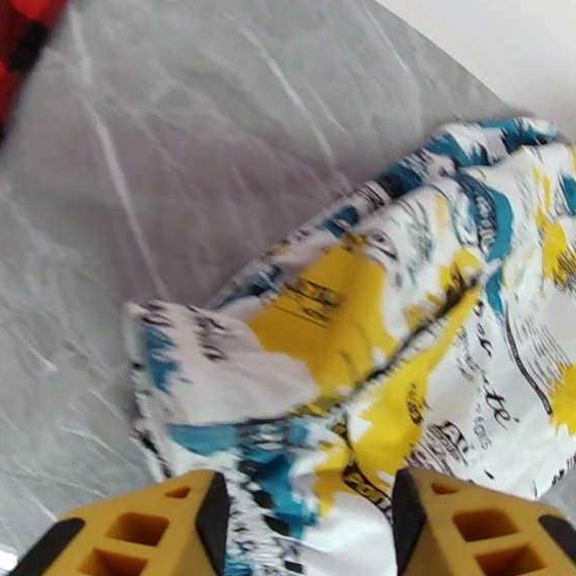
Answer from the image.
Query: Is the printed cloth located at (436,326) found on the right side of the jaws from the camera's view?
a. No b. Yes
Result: b
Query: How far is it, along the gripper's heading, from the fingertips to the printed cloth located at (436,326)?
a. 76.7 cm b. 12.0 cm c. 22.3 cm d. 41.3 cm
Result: b
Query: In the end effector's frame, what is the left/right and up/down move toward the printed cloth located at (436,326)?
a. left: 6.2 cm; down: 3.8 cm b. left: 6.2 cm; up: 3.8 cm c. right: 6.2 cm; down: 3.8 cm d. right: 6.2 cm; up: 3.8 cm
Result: c
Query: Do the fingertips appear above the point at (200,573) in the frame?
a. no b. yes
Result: b
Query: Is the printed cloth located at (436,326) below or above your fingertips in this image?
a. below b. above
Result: b
